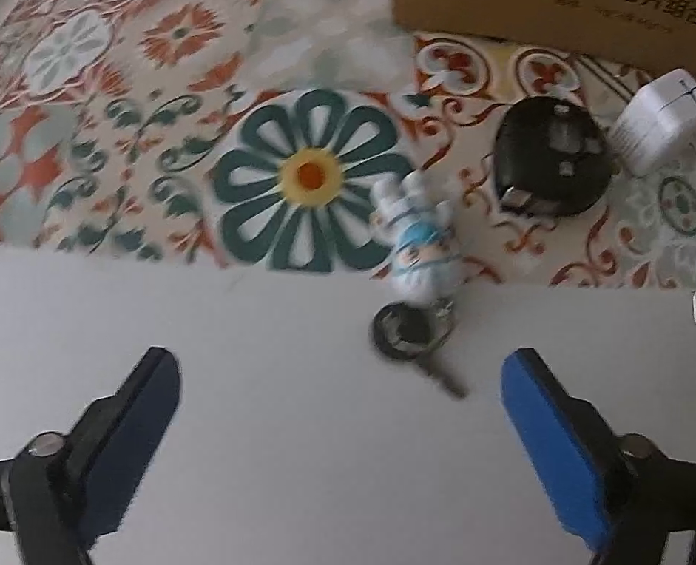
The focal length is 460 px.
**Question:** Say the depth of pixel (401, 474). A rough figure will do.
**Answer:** It's about 16 cm away.

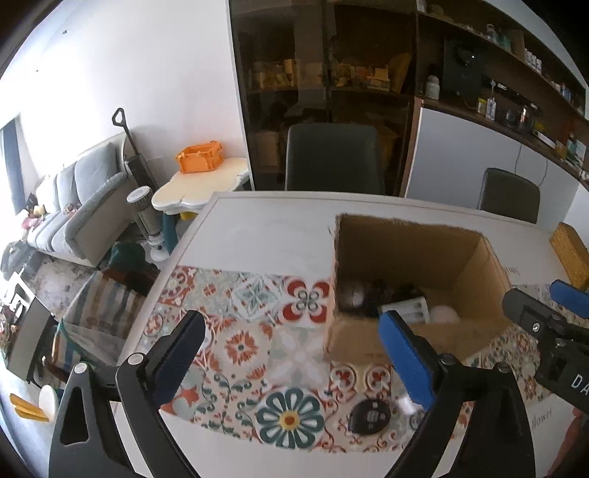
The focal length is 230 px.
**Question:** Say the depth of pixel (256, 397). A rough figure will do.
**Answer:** It's about 26 cm away.

